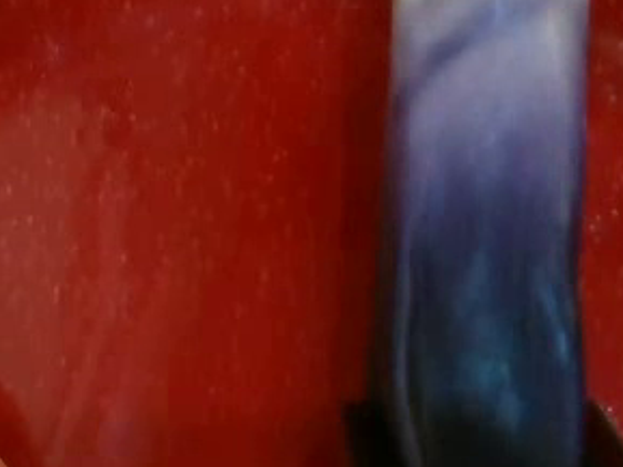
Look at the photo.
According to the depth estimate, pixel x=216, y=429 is 220 mm from the camera.
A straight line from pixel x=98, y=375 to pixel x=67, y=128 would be 44 mm long.
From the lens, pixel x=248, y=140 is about 227 mm away.
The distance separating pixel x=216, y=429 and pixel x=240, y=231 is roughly 34 mm.
